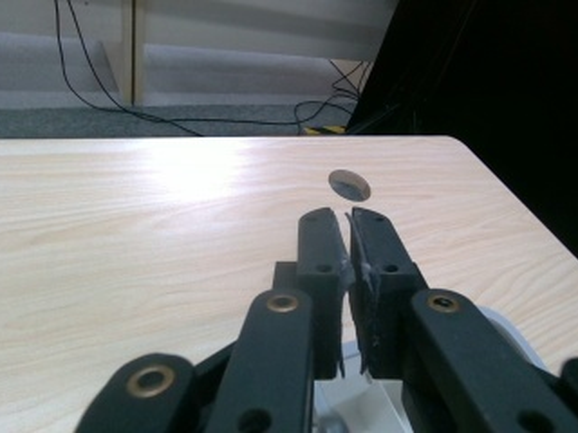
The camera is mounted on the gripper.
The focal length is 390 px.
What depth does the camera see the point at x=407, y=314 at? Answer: It's roughly 7 cm from the lens.
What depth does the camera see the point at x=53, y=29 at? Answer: It's roughly 114 cm from the lens.
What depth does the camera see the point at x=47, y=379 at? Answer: It's roughly 22 cm from the lens.
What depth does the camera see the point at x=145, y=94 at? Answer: It's roughly 150 cm from the lens.
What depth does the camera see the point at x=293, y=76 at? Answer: It's roughly 185 cm from the lens.
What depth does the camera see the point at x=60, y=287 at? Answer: It's roughly 26 cm from the lens.
